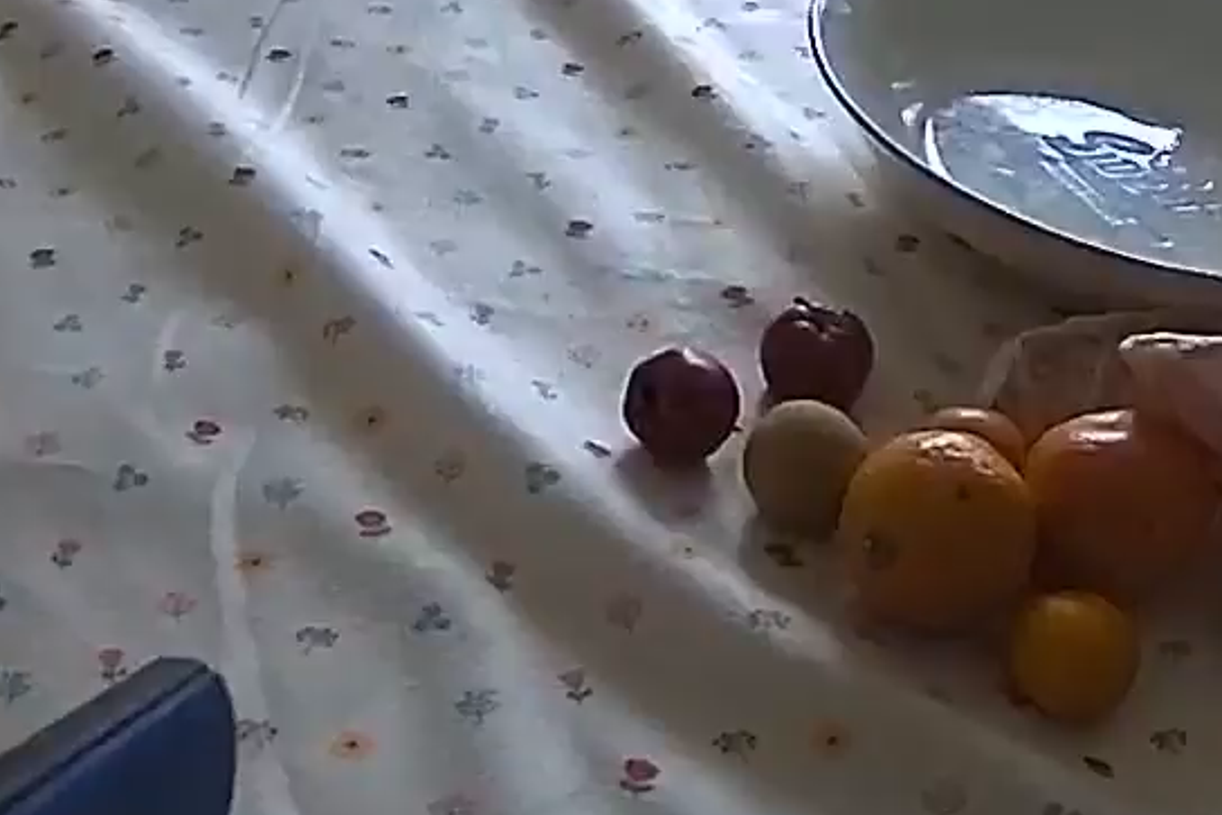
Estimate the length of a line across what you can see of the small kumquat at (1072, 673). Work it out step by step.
Real size: about 2.7 cm
Endpoints: (1072, 591), (1072, 728)
Size in pixels = 728 - 591 = 137 px
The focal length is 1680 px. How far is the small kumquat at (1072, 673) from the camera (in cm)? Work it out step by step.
Depth = focal length * real size / size in pixels = 1680 * 2.7 / 137 = 33.1 cm
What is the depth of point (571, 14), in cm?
52.0
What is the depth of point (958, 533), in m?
0.315
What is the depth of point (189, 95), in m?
0.435
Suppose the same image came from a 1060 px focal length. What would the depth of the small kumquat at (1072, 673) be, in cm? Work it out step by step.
Depth = focal length * real size / size in pixels = 1060 * 2.7 / 137 = 20.9 cm
